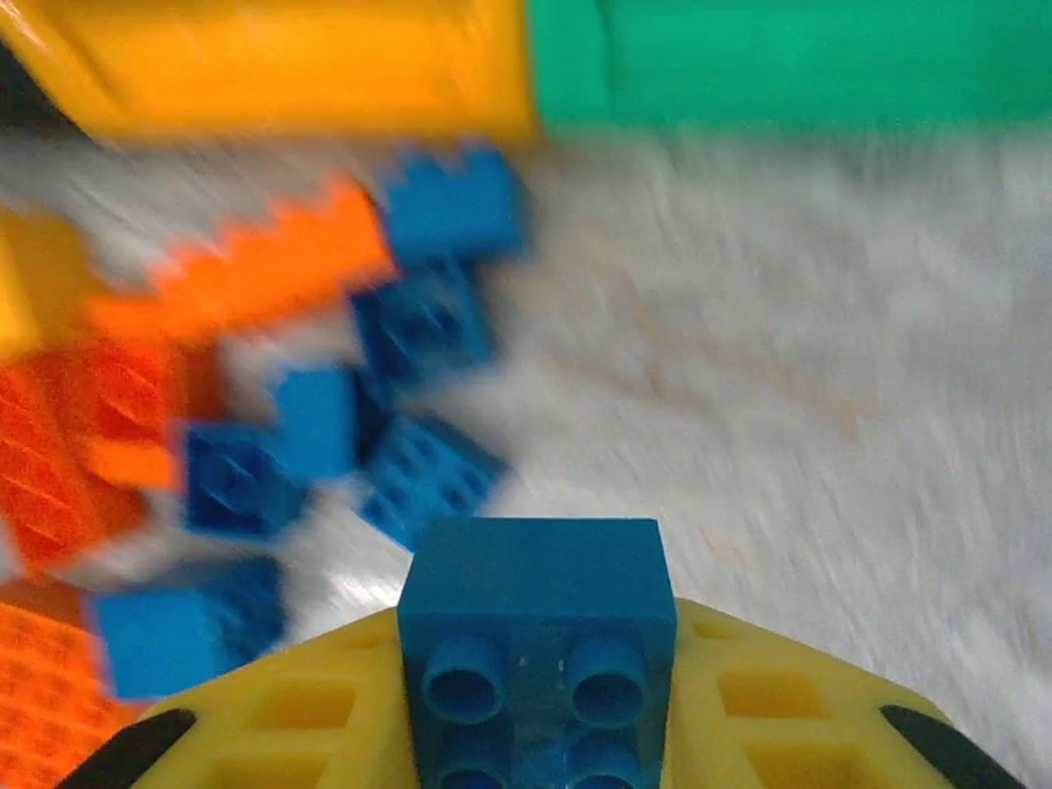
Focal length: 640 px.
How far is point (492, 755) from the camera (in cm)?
8.0
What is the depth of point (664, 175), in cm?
17.2
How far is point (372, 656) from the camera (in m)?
0.075
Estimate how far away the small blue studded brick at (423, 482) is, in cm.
17.4
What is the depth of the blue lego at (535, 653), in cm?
7.6
